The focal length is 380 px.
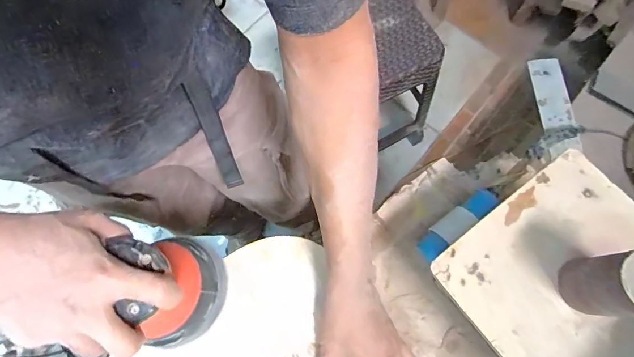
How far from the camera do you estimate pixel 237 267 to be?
0.461 meters

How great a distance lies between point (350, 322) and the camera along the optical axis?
0.379 meters

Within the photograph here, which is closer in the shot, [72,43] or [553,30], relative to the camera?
[72,43]

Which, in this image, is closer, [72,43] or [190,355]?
[72,43]

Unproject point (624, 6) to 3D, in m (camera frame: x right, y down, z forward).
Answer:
(0.868, -0.487, 1.048)

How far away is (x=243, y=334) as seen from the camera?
440mm

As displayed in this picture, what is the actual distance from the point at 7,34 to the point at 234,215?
751mm

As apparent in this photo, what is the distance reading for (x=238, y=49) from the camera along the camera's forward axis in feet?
1.504

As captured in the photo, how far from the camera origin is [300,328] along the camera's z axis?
1.429ft

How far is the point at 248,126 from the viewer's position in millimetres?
533

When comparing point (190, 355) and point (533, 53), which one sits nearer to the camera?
point (190, 355)

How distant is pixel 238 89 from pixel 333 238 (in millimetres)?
252

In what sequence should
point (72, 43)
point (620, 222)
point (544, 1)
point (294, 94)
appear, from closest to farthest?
point (72, 43) → point (294, 94) → point (620, 222) → point (544, 1)

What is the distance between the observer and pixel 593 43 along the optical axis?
45.71 inches

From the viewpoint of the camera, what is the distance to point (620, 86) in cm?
101.4

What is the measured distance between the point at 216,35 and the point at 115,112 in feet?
0.564

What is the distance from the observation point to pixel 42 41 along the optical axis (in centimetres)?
21.3

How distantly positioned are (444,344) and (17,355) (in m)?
1.225

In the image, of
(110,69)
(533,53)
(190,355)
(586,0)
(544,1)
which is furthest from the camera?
(533,53)

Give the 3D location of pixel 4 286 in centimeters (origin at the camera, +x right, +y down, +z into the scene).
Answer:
(-21.6, 7.4, 27.2)

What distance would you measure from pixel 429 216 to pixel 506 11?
1412mm

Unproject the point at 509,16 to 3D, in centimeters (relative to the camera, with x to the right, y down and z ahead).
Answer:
(77.9, -65.8, 150.8)

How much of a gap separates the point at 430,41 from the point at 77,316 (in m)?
0.836
